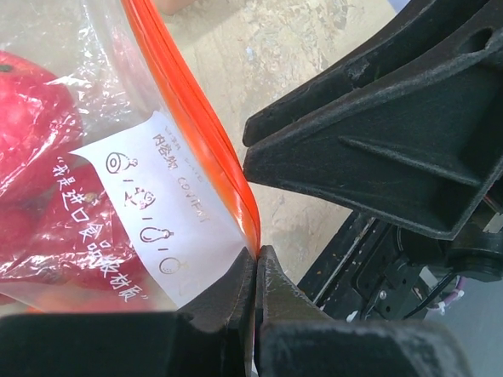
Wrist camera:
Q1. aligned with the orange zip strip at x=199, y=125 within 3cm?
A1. No.

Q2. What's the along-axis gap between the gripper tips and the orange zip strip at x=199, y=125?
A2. 0.028m.

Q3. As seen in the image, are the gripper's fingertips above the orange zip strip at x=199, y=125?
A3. No.

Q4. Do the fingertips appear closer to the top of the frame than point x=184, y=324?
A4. Yes.

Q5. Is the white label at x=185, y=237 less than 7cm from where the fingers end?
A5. Yes.

